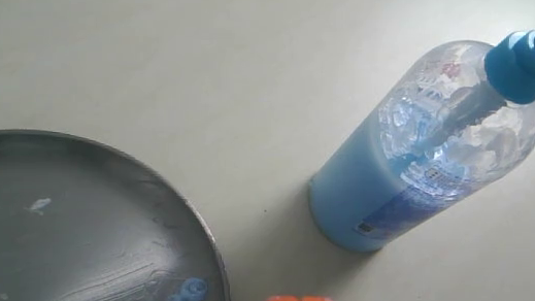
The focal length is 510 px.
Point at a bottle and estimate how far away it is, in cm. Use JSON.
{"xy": [459, 122], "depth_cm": 29.0}
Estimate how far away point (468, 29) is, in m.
0.585
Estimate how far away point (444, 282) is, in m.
0.444
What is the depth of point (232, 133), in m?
0.428
